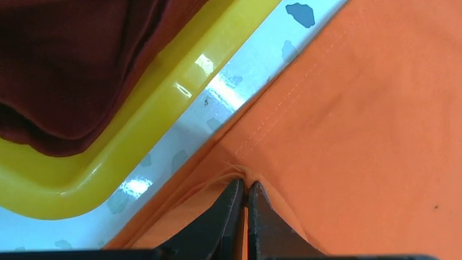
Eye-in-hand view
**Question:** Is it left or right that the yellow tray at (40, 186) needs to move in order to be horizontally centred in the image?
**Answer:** right

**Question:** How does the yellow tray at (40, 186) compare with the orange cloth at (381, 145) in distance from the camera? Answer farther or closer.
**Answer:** closer

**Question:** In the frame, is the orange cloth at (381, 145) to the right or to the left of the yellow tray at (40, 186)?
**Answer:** right

